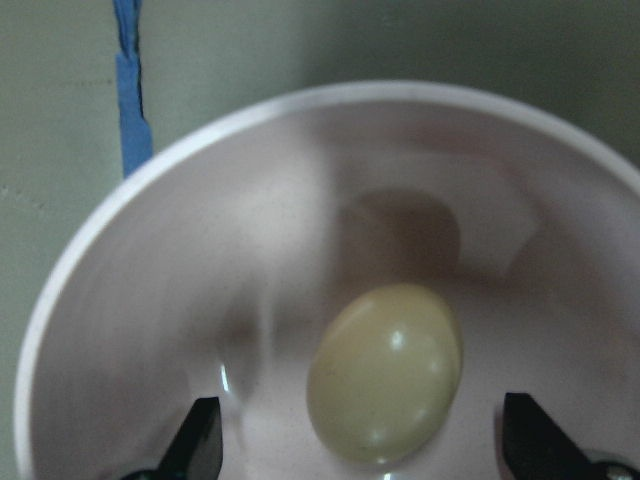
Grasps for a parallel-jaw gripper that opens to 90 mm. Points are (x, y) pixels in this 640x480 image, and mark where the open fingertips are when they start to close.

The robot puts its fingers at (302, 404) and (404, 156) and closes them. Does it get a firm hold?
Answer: No

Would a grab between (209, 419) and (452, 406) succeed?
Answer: No

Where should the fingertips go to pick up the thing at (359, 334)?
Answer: [[295, 319], [467, 411]]

